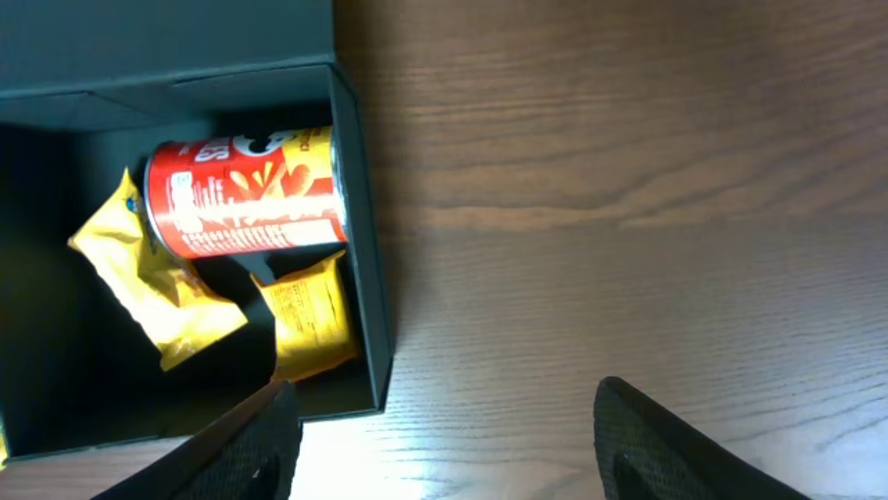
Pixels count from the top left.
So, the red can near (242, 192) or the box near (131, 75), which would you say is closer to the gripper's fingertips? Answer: red can
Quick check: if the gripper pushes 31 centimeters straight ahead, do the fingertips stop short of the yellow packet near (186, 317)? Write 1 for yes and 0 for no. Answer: 0
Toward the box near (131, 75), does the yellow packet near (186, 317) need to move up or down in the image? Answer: up
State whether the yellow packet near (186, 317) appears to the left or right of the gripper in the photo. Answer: left
